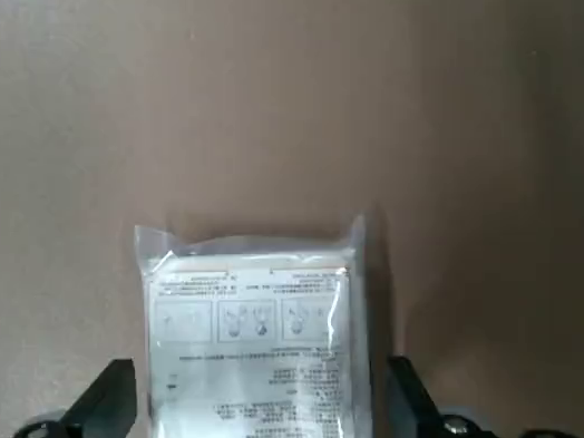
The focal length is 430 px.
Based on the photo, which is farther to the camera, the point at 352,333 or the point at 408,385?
the point at 352,333

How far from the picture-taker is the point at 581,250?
0.15 meters

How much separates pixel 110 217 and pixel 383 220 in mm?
102

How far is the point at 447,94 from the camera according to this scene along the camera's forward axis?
15.8 centimetres

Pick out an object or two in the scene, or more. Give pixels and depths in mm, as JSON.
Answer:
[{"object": "white gauze packet", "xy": [252, 377], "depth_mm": 140}]

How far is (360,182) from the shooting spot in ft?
0.52

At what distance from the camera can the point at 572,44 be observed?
157mm

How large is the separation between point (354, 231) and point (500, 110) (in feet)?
0.23

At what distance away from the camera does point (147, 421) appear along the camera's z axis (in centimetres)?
15.8

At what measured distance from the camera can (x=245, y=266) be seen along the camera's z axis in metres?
0.14

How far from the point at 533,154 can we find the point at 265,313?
0.11 m

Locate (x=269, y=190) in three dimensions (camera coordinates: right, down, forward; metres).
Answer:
(-0.008, -0.011, 0.159)

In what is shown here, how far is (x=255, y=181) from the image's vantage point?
6.29 inches

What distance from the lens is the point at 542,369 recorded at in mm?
154

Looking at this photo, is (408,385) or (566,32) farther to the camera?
(566,32)

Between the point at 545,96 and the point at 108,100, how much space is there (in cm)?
16.3

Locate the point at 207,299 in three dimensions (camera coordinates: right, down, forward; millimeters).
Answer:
(-28, 26, 142)

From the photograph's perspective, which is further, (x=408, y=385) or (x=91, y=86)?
(x=91, y=86)
